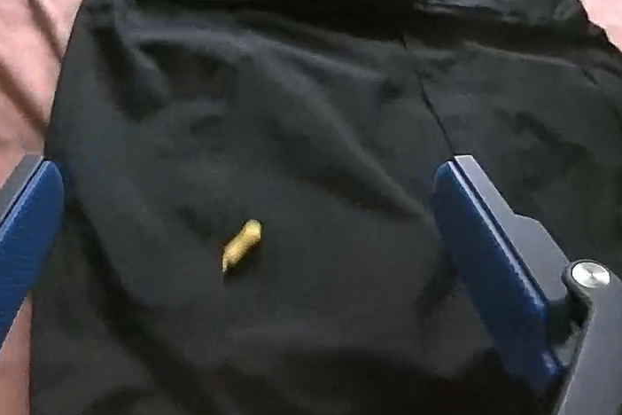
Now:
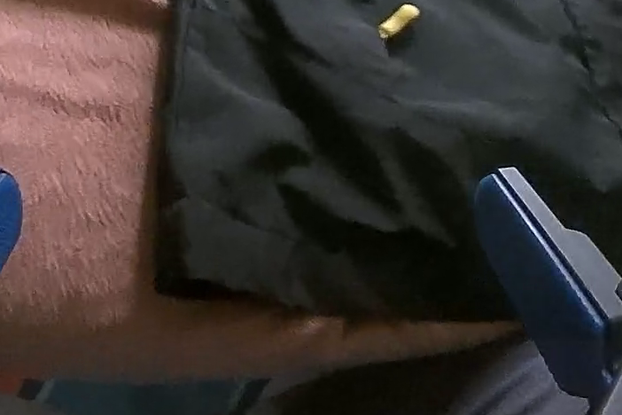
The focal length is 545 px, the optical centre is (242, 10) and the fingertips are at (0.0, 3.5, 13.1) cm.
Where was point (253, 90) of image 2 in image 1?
[98, 347]
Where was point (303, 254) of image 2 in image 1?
out of view
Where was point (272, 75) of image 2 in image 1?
[114, 330]
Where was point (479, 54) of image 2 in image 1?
[328, 259]
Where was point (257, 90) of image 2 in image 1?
[101, 345]
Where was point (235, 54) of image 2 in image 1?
[80, 318]
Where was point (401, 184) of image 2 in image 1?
[230, 409]
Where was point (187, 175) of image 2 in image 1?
out of view
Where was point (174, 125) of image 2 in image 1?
[36, 389]
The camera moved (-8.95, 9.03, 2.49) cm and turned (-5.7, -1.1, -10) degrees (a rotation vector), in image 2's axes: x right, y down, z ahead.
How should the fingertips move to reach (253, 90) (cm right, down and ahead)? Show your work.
Match in image 1: (98, 347)
Lens distortion: too large to triangulate
Estimated depth ≈ 20.2 cm
Right of the camera = (x - centre x) × depth / focal length = (253 - 242) × 20.2 / 545 = 0.4 cm
Down from the camera = (y - centre y) × depth / focal length = (90 - 10) × 20.2 / 545 = 3.0 cm
From the fingertips = (right, down, depth) - fingertips = (0.4, 3.0, 20.2) - (0.0, 3.5, 13.1) = (0.4, -0.5, 7.1) cm
Would closing now pinch that exact spot? no
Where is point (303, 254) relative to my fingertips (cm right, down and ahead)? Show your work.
Match in image 1: out of view, so can't triangulate
Estimated depth ≈ 16.7 cm
Right of the camera ≈ 2.0 cm
Down from the camera ≈ 8.1 cm
From the fingertips = (right, down, depth) - fingertips = (2.0, 8.1, 16.7) - (0.0, 3.5, 13.1) = (2.0, 4.6, 3.6) cm
Would closing now pinch that exact spot? no
